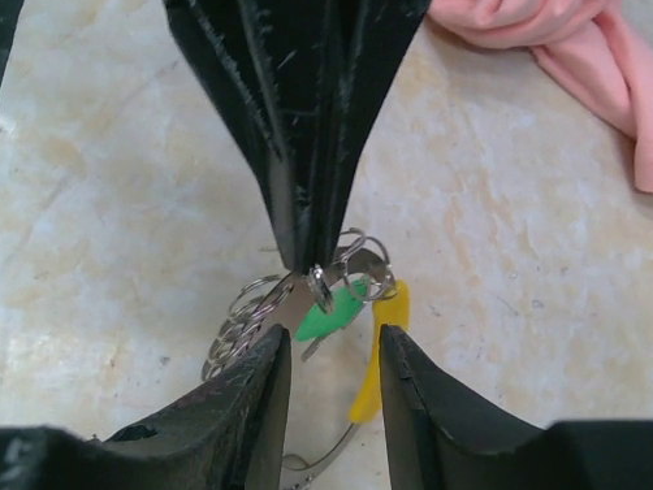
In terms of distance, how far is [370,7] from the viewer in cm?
9.6

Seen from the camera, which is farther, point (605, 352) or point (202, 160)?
point (605, 352)

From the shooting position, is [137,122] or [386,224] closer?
[137,122]

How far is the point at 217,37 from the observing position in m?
0.12

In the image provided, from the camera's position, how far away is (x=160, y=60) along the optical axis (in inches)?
10.59

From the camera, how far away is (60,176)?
235mm

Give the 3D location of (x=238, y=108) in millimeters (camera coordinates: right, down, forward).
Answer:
(-24, -37, 143)

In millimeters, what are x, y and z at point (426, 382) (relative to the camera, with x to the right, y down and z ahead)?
(19, 27, 98)

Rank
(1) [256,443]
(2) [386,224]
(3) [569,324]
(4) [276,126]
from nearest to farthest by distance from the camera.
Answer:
(1) [256,443] < (4) [276,126] < (2) [386,224] < (3) [569,324]

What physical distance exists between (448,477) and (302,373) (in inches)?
7.62

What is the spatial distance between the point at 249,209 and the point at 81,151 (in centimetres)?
8.1

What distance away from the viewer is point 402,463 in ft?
0.32

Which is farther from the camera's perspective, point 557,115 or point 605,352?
point 557,115

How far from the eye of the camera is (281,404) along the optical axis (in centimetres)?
12.3

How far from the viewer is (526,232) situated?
33.7cm

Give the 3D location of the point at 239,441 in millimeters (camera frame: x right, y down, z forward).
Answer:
(-12, 27, 70)

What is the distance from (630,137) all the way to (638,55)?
6.4cm

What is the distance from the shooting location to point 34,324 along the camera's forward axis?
214 mm

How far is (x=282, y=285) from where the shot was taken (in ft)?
0.51

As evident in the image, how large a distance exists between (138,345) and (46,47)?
0.15 metres

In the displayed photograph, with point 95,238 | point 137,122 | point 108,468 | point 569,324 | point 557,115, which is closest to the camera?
point 108,468

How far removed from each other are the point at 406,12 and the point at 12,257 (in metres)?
0.20
